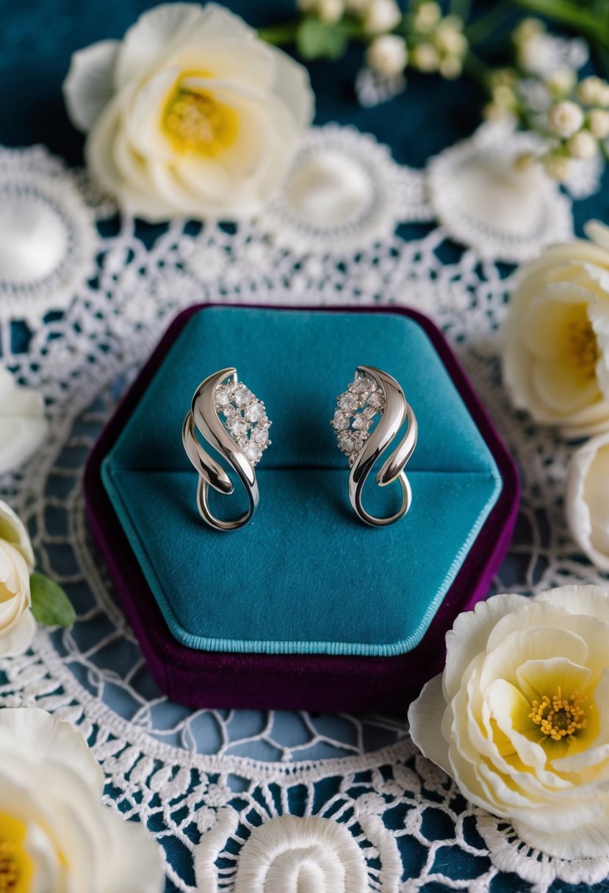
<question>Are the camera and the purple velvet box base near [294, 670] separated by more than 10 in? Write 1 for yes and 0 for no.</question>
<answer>0</answer>
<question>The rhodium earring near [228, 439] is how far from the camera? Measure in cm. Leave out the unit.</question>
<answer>17.3</answer>
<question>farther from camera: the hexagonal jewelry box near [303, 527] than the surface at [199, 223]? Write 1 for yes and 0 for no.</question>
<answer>0</answer>
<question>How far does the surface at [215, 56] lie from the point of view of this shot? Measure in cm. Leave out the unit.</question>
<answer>20.4</answer>
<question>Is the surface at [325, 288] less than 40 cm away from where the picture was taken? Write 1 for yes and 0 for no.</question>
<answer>1</answer>
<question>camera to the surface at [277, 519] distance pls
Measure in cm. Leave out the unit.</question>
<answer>18.3</answer>
